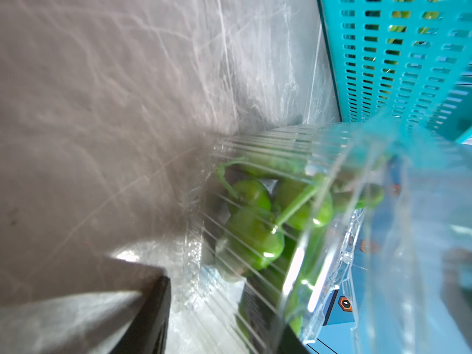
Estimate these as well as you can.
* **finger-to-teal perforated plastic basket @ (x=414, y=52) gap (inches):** 7.1
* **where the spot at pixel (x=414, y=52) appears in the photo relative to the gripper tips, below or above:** above
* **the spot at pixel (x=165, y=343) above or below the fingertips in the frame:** below
